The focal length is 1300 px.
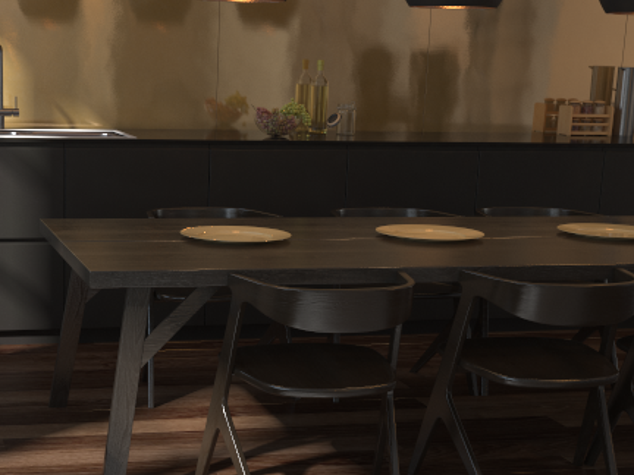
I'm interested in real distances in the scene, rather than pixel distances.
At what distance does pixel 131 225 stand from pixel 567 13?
3.28 metres

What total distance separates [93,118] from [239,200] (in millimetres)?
935

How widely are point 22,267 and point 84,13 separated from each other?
1.33 meters

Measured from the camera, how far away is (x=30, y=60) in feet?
19.8

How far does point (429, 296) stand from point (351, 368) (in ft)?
3.95

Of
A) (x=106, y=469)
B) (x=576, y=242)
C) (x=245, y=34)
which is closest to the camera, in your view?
(x=106, y=469)

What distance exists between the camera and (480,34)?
6.74m

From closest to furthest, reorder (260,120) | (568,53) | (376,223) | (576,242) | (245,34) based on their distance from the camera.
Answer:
(576,242) → (376,223) → (260,120) → (245,34) → (568,53)

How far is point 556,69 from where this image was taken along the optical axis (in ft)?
22.7

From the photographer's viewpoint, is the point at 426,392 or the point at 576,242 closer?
the point at 576,242

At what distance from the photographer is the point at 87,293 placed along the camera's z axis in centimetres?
449

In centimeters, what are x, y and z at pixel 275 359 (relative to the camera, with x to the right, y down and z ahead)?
(-12, 35, 372)

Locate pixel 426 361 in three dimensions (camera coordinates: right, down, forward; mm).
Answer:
(439, 502, 5286)

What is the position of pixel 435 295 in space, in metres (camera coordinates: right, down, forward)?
(0.43, 0.22, 4.86)

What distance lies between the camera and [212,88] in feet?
20.8

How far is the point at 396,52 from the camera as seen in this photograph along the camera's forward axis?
21.7ft

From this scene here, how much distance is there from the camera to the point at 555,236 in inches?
178

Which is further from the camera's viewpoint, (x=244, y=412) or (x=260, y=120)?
(x=260, y=120)

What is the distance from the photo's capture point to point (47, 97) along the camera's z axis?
19.9 ft

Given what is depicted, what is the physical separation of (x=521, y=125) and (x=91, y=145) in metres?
2.43

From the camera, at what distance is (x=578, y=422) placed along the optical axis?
4726mm

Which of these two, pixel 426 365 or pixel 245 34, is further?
pixel 245 34

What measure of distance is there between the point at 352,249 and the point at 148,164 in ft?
5.82
